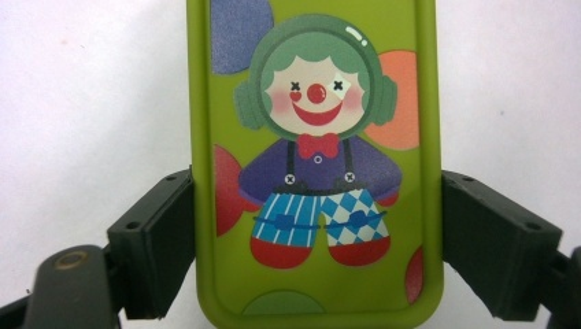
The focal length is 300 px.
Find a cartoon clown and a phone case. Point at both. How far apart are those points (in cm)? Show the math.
Cartoon clown: at (321, 181), depth: about 8.1 cm
Phone case: at (313, 77), depth: about 8.0 cm
Offset in the image plane: about 2.8 cm
Depth offset = 8.1 - 8.0 = 0.1 cm
Total distance = sqrt(offset in the image plane^2 + depth offset^2) = sqrt(2.8^2 + 0.1^2) = 2.8 cm
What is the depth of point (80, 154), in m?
0.143
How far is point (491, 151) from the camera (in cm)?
13.8
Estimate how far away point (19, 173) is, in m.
0.141
